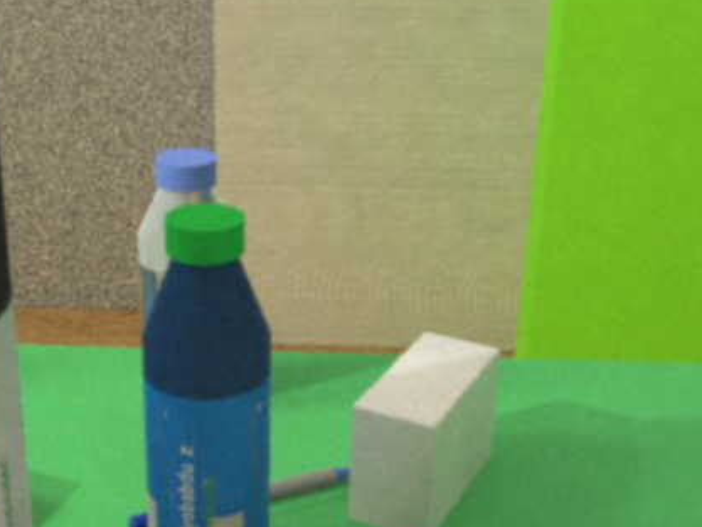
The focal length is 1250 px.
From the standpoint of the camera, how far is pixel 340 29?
2.325 meters

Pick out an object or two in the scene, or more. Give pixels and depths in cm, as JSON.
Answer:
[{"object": "bottle", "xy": [207, 413], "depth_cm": 46.3}, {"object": "box", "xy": [423, 435], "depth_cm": 52.3}]

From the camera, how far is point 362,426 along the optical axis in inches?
21.08

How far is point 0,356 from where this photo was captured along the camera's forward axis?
0.382 meters

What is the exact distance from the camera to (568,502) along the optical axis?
577 millimetres

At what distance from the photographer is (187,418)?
0.464 m

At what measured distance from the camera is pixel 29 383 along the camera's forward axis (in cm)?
66.1

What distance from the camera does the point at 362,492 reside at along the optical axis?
54.8cm
